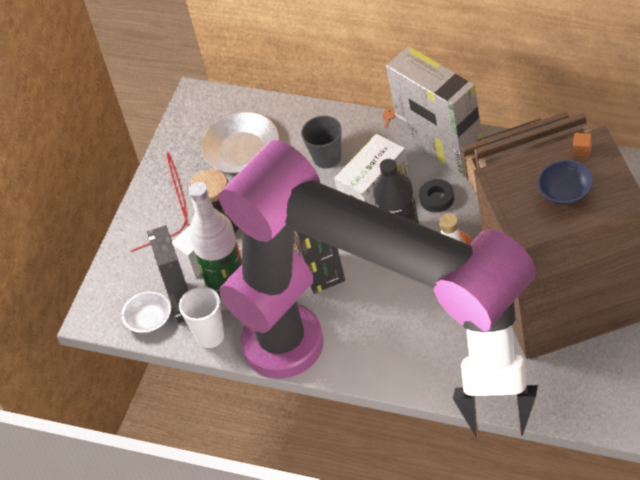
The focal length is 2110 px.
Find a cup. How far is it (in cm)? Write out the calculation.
Pixel: (203, 316)
Edges: (197, 287), (205, 347)
Size in the image = sqrt((205 - 197)^2 + (347 - 287)^2) = 61 px
Actual size: about 11.1 cm
Distance = focal length * actual size / size in the image = 2110 * 11.1 / 61 = 384.0 cm
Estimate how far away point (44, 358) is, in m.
4.17
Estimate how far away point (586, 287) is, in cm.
350.0
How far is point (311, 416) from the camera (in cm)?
453.7
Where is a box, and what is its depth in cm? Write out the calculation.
Pixel: (433, 107)
Edges: (390, 84), (481, 137)
Size in the image = sqrt((481 - 390)^2 + (137 - 84)^2) = 105 px
Actual size: about 19.1 cm
Distance = focal length * actual size / size in the image = 2110 * 19.1 / 105 = 383.8 cm
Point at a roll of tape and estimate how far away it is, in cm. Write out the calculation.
Pixel: (436, 203)
Edges: (419, 196), (453, 196)
Size in the image = 453 - 419 = 34 px
Actual size: about 6.2 cm
Distance = focal length * actual size / size in the image = 2110 * 6.2 / 34 = 384.8 cm
